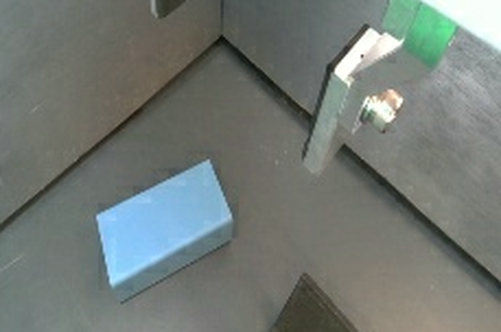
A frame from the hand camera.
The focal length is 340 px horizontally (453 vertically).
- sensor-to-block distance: 270 mm
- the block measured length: 99 mm
